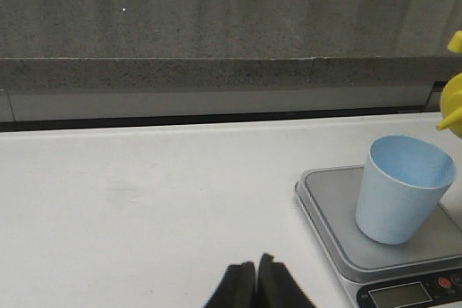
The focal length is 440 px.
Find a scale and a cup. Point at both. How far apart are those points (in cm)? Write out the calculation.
Scale: at (416, 290), depth ≈ 39.8 cm
Cup: at (408, 172), depth ≈ 42.0 cm
Difference in the image plane ≈ 10.7 cm
Depth difference = 42.0 - 39.8 = 2.2 cm
Total distance = √(difference in the image plane² + depth difference²) = √(10.7² + 2.2²) = 10.9 cm
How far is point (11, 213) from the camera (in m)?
0.443
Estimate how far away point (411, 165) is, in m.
0.416
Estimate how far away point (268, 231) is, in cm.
46.3
